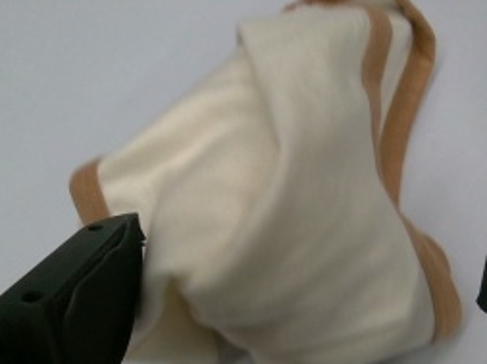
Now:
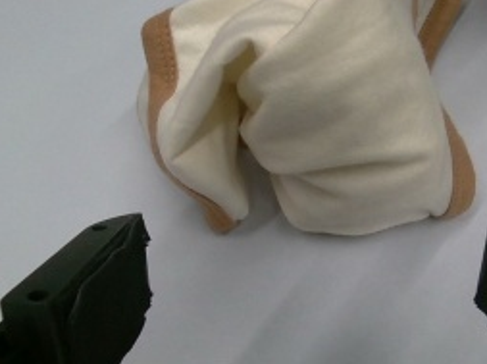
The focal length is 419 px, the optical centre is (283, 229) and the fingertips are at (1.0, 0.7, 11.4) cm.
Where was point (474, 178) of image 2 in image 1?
[459, 302]
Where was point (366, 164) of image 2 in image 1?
[332, 339]
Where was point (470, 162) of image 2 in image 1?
[453, 286]
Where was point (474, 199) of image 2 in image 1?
[461, 321]
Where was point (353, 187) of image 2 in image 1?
[321, 358]
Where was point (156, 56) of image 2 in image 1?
[87, 215]
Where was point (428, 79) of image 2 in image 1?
[394, 235]
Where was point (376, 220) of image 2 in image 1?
out of view
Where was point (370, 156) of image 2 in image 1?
[336, 338]
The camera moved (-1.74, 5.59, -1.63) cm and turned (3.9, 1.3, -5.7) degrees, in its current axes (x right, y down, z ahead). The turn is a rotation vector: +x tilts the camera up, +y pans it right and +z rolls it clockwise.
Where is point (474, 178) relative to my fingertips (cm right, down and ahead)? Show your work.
Same point in image 1: (459, 302)
Lens distortion: small
With the camera's turn undone = (459, 302) rotated by (-3.9, -1.3, 5.7) degrees = (441, 348)
Parallax in y = 348 − 178 = 170 px
Pixels from centre = 348 − 229 = 119 px
Depth = (focal length × move down − pixels from centre × move ahead) ÷ parallax = (419 × 5.59 − 119 × (-1.63)) ÷ 170 = (2342.21 − (-193.97)) ÷ 170 = 2536.18 ÷ 170 = 14.9 cm
Right of the camera = (x − centre x) × depth ÷ focal length = (474 − 283) × 14.9 ÷ 419 = 6.8 cm
Down from the camera = (y − centre y) × depth ÷ focal length = (178 − 229) × 14.9 ÷ 419 = -1.8 cm
Offset = (right, down, depth) − fingertips = (6.8, -1.8, 14.9) − (1.0, 0.7, 11.4) = (5.8, -2.5, 3.5) cm
Between the fingers? no
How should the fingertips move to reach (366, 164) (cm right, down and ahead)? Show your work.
Same point in image 1: (332, 339)
Lens distortion: small
With the camera's turn undone = (332, 339) rotated by (-3.9, -1.3, 5.7) degrees = (311, 374)
Parallax in y = 374 − 164 = 210 px
Pixels from centre = 374 − 229 = 145 px
Depth = (focal length × move down − pixels from centre × move ahead) ÷ parallax = (419 × 5.59 − 145 × (-1.63)) ÷ 210 = (2342.21 − (-236.35)) ÷ 210 = 2578.56 ÷ 210 = 12.3 cm
Right of the camera = (x − centre x) × depth ÷ focal length = (366 − 283) × 12.3 ÷ 419 = 2.4 cm
Down from the camera = (y − centre y) × depth ÷ focal length = (164 − 229) × 12.3 ÷ 419 = -1.9 cm
Offset = (right, down, depth) − fingertips = (2.4, -1.9, 12.3) − (1.0, 0.7, 11.4) = (1.4, -2.6, 0.9) cm
Between the fingers? no
